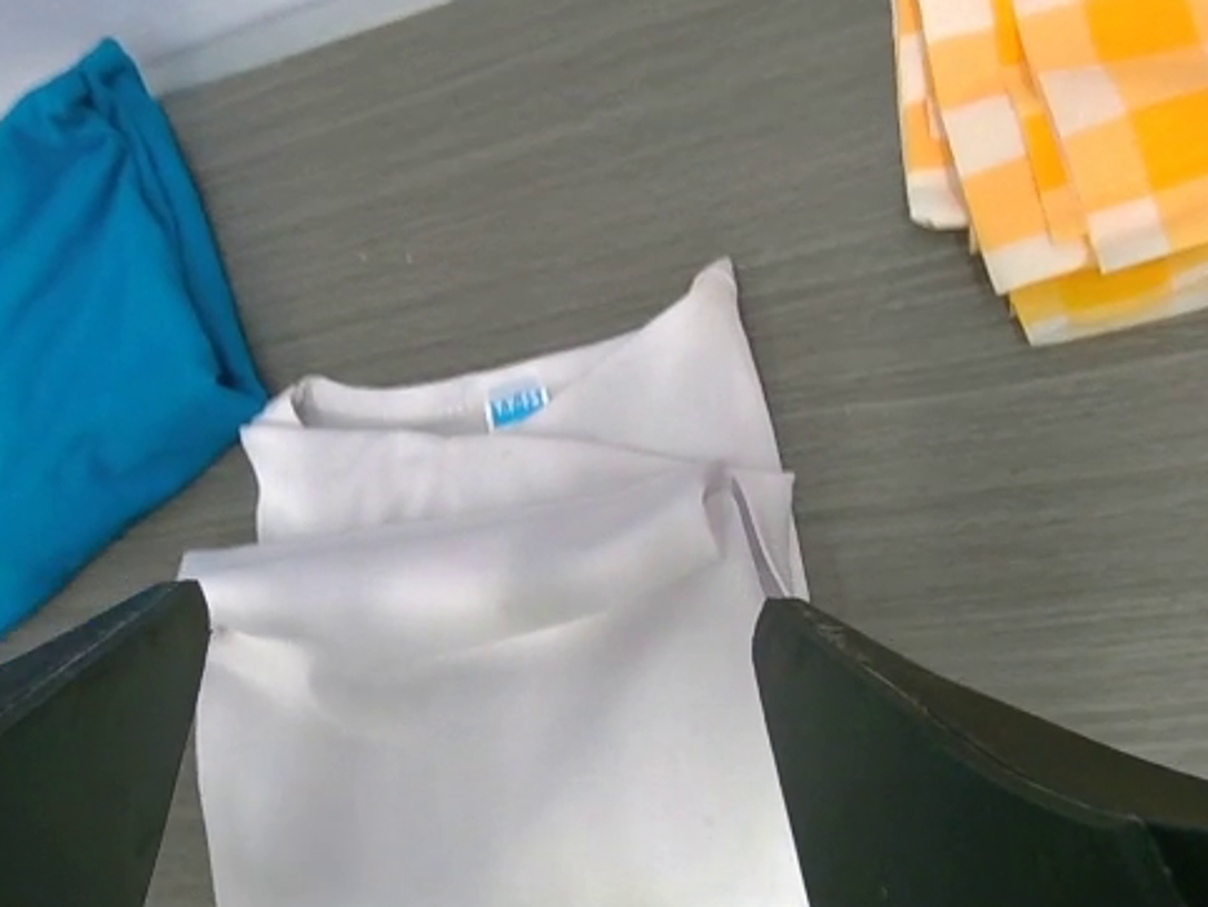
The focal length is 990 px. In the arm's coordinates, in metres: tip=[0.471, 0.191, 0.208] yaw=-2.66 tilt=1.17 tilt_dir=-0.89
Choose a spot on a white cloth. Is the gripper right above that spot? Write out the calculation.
White cloth: at (484, 752)
Where the gripper would land: (697, 685)
Gap right in the image: about -0.069 m
Gap up in the image: about -0.019 m
Image right, in the arm's axes = (cos(yaw), sin(yaw)) = (cos(-2.66), sin(-2.66)) = (-0.886, -0.463)
Image up, in the arm's axes = (-sin(yaw), cos(yaw)) = (0.463, -0.886)
Move = gap right * image right + gap up * image up = -0.069 * (-0.886, -0.463) + (-0.019) * (0.463, -0.886) = (0.052, 0.049) m
New position = tip + move = (0.471, 0.191) + (0.052, 0.049) = (0.523, 0.240) m
Length of the move = sqrt(0.052^2 + 0.049^2) = 0.071 m
Lined up (within 0.02 m)? 0.071 >= 0.02, so no
